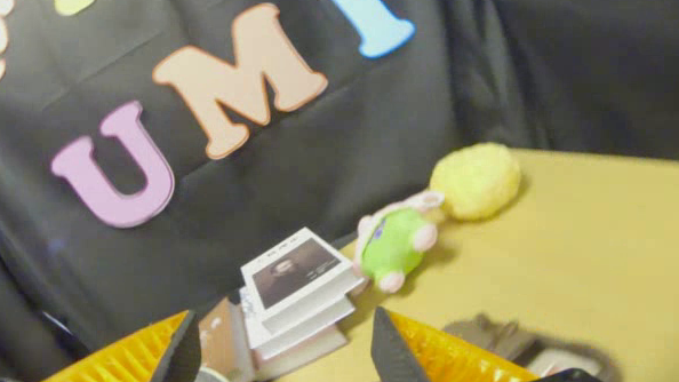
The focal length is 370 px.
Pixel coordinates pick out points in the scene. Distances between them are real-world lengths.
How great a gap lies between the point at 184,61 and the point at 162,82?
0.267 feet

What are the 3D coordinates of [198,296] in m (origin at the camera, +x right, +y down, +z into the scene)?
(-0.375, 0.337, 0.933)

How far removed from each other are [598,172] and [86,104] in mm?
1157

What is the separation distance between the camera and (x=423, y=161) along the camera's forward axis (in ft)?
3.138

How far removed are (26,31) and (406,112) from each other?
108.4cm

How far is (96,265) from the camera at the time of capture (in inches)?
33.20

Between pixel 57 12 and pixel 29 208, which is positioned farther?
pixel 29 208

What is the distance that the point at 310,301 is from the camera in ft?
1.721

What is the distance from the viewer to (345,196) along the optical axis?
97.2 cm

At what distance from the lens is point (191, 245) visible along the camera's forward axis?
35.71 inches

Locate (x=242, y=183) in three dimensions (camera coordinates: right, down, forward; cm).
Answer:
(-24.0, -2.0, 91.1)

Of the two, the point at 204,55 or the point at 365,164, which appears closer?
the point at 204,55

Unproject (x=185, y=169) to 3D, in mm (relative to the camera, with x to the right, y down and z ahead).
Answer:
(-375, -57, 863)

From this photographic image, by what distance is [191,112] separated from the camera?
835 mm

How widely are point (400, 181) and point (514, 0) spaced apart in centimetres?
70.3

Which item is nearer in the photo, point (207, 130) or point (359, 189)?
point (207, 130)

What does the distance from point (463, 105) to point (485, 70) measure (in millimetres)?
147

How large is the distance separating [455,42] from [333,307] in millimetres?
858

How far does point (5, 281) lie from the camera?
74.3 centimetres

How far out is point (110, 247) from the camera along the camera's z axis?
84.8 cm

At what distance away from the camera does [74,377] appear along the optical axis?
0.075 metres
